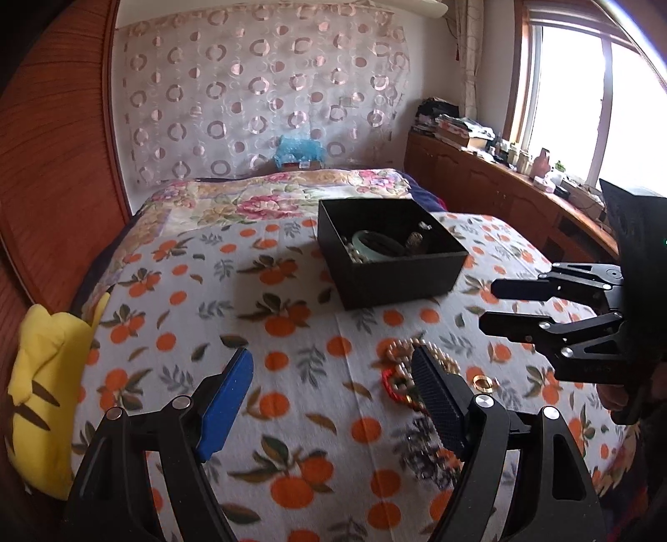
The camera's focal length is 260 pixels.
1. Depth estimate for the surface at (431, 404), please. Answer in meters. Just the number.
0.088
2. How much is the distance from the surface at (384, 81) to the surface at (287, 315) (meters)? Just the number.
2.180
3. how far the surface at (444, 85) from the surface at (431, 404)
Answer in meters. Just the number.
2.613
